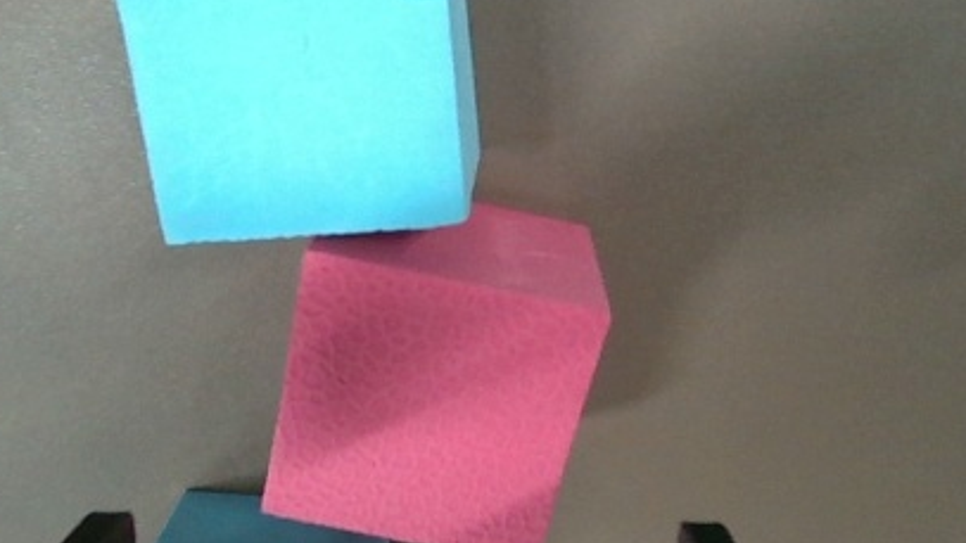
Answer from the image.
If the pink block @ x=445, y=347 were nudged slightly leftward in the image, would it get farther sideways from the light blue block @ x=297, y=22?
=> no
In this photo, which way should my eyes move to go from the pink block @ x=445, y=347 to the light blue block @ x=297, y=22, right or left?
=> left
